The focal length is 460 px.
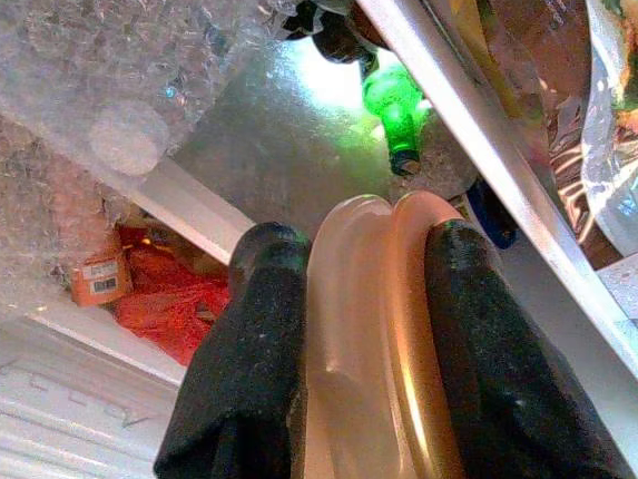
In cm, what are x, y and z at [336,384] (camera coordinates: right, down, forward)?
(0.3, 2.3, 7.1)

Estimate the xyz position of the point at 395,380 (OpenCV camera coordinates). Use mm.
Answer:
(12, 21, 68)

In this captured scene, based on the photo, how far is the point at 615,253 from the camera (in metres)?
0.20

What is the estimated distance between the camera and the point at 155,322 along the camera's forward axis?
43.3 centimetres

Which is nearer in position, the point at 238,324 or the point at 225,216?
the point at 238,324

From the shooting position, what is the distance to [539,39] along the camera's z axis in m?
0.15

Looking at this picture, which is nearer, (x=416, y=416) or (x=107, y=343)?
(x=416, y=416)

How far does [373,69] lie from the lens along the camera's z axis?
507 millimetres

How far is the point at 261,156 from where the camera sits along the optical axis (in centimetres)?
48.8

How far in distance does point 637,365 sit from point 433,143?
281 mm

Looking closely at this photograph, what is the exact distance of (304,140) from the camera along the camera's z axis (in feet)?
1.71

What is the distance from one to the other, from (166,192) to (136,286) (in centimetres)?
23.7

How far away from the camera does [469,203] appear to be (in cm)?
53.8

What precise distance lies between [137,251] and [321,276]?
415 millimetres

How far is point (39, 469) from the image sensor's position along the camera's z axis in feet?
1.91

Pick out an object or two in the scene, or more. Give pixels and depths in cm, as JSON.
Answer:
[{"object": "orange packet", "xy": [100, 277], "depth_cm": 41.2}]

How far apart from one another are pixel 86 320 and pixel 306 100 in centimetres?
32.2

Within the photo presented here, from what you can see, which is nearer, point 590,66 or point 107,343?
point 590,66
